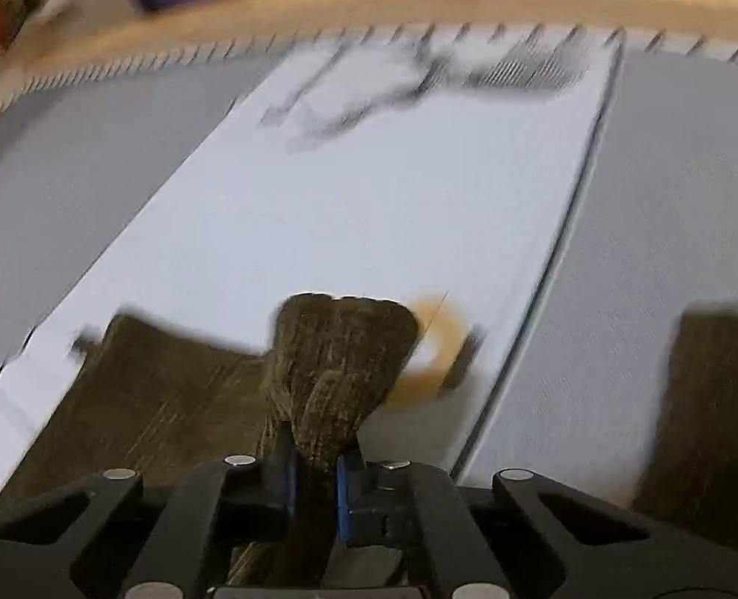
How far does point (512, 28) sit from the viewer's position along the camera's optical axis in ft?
1.345

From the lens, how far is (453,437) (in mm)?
212

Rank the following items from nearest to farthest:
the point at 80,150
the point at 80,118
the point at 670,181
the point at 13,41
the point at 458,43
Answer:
1. the point at 670,181
2. the point at 458,43
3. the point at 80,150
4. the point at 80,118
5. the point at 13,41

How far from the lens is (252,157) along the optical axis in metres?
0.403

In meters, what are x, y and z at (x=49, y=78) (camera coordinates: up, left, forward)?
(0.449, 0.628, 0.909)

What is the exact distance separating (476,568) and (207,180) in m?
0.386

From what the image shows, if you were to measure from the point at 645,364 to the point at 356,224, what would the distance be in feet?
0.573

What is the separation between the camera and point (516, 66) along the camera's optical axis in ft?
1.229

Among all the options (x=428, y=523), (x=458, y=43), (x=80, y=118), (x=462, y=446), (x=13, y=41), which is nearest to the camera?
(x=428, y=523)

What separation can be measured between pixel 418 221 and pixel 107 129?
45.4 cm

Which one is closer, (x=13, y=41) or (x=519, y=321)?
(x=519, y=321)

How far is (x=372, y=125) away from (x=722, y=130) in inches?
9.30

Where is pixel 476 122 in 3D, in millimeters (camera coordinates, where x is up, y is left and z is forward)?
(114, -71, 343)

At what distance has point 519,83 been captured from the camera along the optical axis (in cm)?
35.8

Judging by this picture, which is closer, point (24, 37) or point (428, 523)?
point (428, 523)

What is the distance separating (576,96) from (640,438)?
0.238 metres

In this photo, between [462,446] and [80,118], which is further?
[80,118]

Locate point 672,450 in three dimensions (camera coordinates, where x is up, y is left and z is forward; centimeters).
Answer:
(-5.3, -11.0, 17.2)

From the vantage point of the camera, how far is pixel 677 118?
11.45 inches

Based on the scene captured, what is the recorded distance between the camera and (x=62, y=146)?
59.5 cm

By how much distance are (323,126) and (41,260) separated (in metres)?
0.267

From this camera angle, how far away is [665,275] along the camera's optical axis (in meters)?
0.227

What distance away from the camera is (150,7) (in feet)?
2.953
